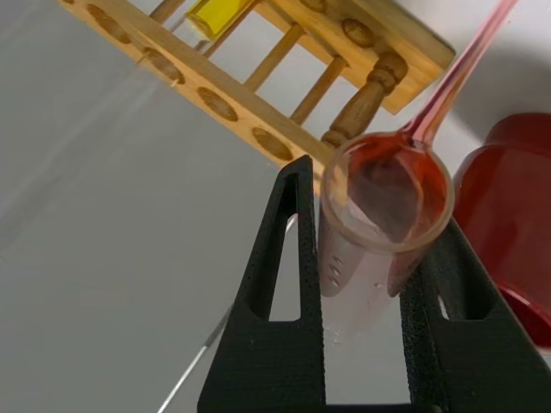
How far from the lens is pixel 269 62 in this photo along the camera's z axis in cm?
25.4

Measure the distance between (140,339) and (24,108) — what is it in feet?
0.691

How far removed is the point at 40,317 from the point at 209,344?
133 millimetres

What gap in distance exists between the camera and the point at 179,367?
0.401 m

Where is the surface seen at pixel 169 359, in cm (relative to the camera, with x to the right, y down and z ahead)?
(-8.5, 12.4, 40.1)

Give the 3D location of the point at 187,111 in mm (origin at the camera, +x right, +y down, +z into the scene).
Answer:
(-76, -83, 424)

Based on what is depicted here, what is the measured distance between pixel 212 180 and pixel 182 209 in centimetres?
3.5

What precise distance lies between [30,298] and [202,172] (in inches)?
6.56

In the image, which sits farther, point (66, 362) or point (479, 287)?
point (66, 362)

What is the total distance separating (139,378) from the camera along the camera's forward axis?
397 millimetres

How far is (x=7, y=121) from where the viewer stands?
0.401m

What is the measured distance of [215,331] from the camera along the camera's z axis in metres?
0.408

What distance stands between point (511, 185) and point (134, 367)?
12.61 inches

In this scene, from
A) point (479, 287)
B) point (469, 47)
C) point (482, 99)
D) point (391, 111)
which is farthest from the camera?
point (391, 111)

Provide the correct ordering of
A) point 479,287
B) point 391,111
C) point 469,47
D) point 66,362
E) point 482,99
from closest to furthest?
point 479,287 → point 469,47 → point 482,99 → point 391,111 → point 66,362

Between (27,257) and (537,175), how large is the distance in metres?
0.369

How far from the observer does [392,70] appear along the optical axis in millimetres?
229

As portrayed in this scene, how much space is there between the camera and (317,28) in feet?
0.826

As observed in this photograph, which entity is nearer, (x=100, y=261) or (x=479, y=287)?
(x=479, y=287)

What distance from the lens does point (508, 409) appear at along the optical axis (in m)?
0.065

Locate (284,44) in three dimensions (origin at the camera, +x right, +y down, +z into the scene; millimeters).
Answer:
(5, -88, 259)

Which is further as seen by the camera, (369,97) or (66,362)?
(66,362)

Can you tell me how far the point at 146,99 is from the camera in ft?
1.378
